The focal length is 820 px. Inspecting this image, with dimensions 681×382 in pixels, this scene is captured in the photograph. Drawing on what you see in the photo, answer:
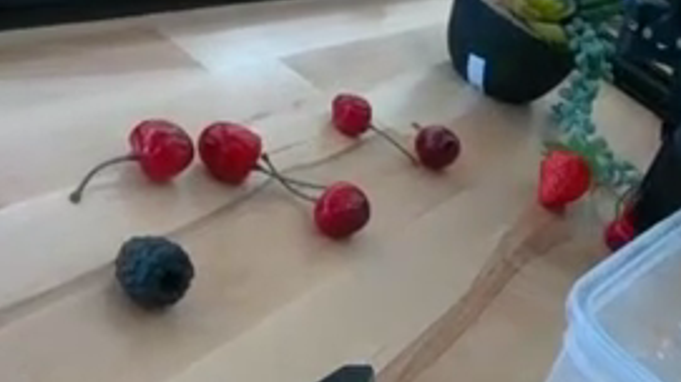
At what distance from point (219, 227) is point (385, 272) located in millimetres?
72

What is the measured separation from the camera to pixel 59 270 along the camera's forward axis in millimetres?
291

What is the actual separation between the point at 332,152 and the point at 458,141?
7.7 centimetres

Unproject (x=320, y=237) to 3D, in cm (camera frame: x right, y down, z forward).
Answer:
(-0.7, 2.1, 36.1)

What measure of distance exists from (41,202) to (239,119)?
0.387 feet

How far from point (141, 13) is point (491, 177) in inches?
8.21

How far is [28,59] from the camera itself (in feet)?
1.261

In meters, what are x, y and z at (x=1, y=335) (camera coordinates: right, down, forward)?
(-0.100, 0.044, 0.262)

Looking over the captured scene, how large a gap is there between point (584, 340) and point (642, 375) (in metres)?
0.022

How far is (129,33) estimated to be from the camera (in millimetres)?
442

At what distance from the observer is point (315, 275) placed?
13.25 inches

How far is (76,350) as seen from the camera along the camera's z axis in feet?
0.876

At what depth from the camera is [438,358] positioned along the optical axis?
0.323 metres

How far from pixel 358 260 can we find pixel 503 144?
0.624 feet

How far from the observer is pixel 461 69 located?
0.570 m

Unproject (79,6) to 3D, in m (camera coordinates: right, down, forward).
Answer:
(-0.124, -0.089, 0.431)

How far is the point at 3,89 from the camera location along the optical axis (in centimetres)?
36.0

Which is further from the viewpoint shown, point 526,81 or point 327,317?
point 526,81

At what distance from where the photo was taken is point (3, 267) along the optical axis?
0.283 metres

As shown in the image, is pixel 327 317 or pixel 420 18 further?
pixel 420 18

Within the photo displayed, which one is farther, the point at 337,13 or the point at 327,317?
the point at 337,13
